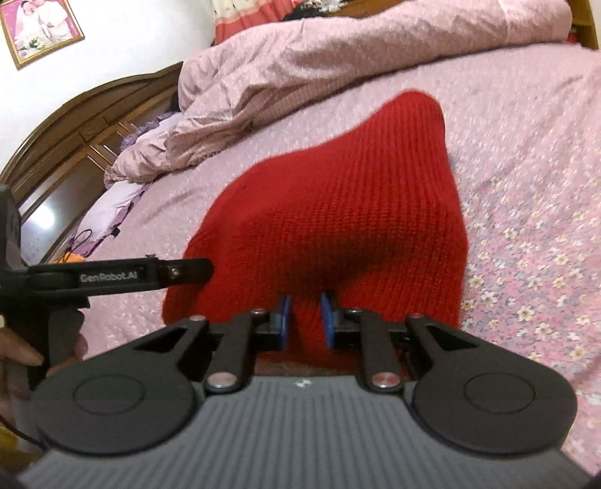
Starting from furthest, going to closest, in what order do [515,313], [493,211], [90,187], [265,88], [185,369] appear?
[90,187], [265,88], [493,211], [515,313], [185,369]

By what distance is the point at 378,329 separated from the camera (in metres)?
0.08

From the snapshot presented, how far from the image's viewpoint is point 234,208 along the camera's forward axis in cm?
21.7

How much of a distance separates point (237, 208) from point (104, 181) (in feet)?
4.23

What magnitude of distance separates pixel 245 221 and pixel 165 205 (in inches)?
21.22

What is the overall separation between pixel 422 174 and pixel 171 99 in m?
1.97

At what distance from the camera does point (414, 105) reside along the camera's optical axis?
222mm

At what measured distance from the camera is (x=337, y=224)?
153mm

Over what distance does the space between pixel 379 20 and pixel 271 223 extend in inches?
26.48

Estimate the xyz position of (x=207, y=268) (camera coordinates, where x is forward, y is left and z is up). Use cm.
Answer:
(18.8, 6.9, -2.5)

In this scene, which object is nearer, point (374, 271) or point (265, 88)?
point (374, 271)

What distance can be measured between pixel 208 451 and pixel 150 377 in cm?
2.6

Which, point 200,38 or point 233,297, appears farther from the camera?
point 200,38

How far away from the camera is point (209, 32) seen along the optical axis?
2.20 m

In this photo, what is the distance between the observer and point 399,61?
564mm

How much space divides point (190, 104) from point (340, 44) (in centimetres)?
97.0

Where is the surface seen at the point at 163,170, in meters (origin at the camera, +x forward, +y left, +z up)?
(0.930, 0.524, 0.229)

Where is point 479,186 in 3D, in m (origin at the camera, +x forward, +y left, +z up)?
(0.221, -0.162, 0.043)

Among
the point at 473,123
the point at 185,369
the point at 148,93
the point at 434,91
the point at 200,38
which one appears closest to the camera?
the point at 185,369

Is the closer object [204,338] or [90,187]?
[204,338]

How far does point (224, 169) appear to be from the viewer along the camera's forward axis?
608 mm

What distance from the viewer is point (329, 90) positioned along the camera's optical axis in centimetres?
65.1

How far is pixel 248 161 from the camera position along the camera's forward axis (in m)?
0.57
